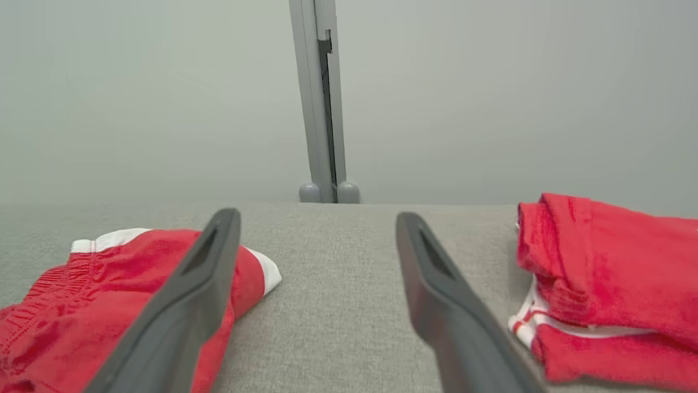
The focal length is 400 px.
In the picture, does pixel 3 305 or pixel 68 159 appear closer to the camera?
pixel 3 305

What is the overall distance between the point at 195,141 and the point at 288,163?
0.177 m

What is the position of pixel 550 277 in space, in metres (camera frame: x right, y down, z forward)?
(0.127, 0.051, 0.256)

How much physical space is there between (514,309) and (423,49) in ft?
1.435

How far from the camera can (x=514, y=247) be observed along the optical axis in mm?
331

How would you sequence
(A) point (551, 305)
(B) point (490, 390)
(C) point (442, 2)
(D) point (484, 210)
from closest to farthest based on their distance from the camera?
(B) point (490, 390) → (A) point (551, 305) → (D) point (484, 210) → (C) point (442, 2)

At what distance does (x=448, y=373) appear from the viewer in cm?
7.4

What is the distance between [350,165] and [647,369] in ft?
1.755

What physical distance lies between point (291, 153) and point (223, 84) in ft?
0.532

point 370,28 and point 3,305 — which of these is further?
point 370,28

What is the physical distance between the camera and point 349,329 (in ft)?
0.836

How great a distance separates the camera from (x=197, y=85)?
0.658 meters

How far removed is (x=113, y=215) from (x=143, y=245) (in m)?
0.209

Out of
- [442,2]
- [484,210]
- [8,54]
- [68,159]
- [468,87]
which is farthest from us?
[68,159]

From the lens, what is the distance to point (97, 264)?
26.4cm

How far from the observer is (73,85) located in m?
0.688

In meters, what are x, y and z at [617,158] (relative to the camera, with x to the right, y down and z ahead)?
(0.416, -0.060, 0.634)

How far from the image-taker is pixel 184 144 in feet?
2.351

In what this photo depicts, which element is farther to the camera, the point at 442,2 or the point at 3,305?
the point at 442,2

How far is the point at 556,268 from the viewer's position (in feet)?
0.834

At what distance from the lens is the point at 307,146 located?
689 mm

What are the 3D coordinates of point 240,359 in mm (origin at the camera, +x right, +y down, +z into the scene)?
(-66, 99, 237)

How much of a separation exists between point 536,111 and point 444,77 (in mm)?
149
